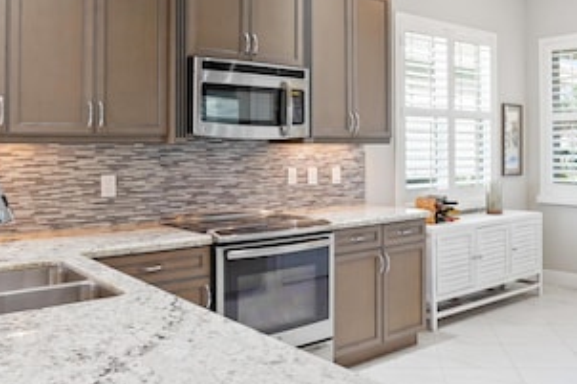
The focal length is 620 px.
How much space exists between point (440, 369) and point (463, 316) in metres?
1.19

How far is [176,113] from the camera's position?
10.9 ft

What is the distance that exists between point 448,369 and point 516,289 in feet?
6.35

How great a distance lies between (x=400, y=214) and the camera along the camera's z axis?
3.98m

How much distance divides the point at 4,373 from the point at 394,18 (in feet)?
13.9

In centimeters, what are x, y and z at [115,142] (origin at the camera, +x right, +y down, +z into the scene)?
(-87, -26, 330)

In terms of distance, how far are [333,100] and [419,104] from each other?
1.21m

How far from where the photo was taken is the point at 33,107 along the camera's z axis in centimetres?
299

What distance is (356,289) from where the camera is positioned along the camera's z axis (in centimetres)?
373

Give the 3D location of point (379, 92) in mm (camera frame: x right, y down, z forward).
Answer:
(652, -702, 4311)

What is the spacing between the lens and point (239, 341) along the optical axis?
130cm

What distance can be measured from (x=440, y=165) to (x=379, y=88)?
118 cm

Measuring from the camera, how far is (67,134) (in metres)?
3.08

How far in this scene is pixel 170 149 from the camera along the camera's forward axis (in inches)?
146

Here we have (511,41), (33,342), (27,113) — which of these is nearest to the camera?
(33,342)

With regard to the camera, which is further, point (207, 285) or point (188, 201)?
point (188, 201)

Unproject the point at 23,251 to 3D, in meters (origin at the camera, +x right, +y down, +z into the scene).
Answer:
(-1.08, 0.25, 2.70)

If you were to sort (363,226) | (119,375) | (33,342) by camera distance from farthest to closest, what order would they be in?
(363,226), (33,342), (119,375)

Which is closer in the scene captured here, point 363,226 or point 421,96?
point 363,226

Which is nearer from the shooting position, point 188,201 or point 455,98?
point 188,201

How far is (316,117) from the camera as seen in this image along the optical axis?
157 inches

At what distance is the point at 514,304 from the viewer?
5104 millimetres

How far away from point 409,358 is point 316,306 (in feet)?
2.87
